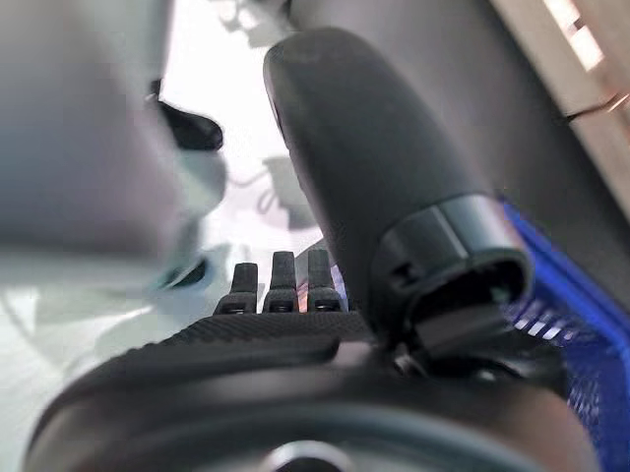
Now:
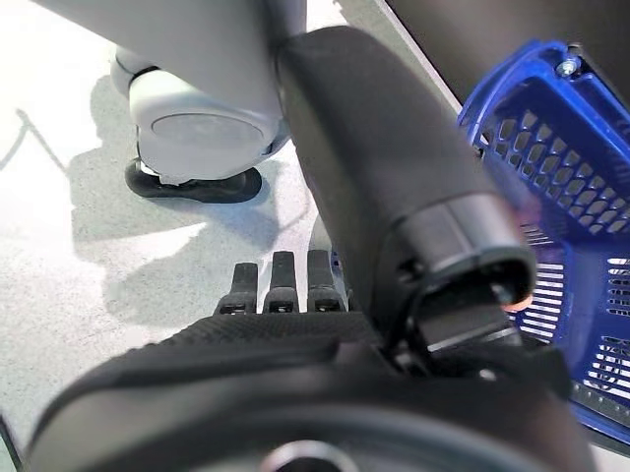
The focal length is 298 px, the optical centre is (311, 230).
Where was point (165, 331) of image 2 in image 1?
hidden
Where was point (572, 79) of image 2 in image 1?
hidden
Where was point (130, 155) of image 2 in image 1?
hidden
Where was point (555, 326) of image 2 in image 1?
hidden
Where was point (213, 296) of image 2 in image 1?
hidden
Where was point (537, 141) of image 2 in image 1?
hidden
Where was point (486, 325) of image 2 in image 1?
on the gripper
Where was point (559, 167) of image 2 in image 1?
hidden
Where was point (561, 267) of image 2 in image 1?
hidden
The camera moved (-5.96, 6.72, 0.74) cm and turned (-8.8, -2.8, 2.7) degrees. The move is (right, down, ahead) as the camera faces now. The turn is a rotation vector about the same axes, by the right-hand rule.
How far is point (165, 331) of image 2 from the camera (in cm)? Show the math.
Match in image 1: hidden, so can't triangulate
Depth by eye: about 45.5 cm
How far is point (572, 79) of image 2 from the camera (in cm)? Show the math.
Match in image 1: hidden, so can't triangulate
Depth by eye: about 29.2 cm
